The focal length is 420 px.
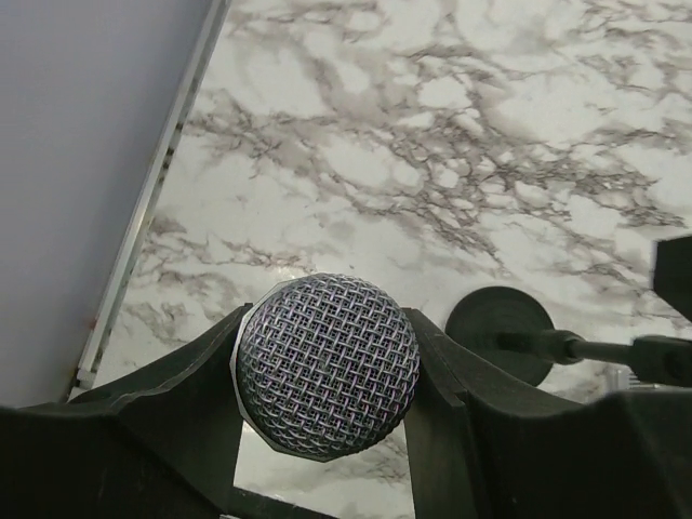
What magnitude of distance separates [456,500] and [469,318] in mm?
351

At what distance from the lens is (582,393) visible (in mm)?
419

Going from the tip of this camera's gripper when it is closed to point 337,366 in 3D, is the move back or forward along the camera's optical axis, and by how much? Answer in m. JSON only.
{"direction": "back", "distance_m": 0.042}

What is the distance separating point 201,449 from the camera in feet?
0.30

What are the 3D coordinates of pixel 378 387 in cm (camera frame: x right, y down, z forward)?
(0.8, 3.1, 10.8)

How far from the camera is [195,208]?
0.45 m

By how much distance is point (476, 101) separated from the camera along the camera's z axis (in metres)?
0.47

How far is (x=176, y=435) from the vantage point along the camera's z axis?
78mm

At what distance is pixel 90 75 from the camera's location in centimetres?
37.3

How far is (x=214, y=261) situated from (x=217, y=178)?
0.294ft

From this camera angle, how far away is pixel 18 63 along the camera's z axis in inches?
12.12

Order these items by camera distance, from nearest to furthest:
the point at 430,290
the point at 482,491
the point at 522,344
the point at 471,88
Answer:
1. the point at 482,491
2. the point at 522,344
3. the point at 430,290
4. the point at 471,88

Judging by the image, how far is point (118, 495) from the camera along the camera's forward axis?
0.204 ft

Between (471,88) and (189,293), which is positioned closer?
(189,293)

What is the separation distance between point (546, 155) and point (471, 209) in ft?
0.34

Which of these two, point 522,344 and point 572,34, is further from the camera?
point 572,34

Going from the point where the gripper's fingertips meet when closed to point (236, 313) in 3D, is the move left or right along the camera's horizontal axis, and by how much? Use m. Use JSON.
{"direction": "left", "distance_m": 0.029}

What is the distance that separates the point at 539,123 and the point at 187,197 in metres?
0.39

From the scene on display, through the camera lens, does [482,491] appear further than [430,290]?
No

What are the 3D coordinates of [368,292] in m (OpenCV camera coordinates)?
(0.005, 0.008, 0.118)

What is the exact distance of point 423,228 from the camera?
1.461 ft

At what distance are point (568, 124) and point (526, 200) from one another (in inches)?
3.99

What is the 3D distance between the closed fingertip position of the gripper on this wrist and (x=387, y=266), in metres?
0.29

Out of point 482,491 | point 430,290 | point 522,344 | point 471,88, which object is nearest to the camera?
point 482,491

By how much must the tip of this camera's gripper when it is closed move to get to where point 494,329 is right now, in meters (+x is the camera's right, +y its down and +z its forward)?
(0.148, 0.044, 0.263)

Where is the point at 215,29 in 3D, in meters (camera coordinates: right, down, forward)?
(-0.155, -0.274, 0.488)

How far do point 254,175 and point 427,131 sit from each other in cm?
19.4
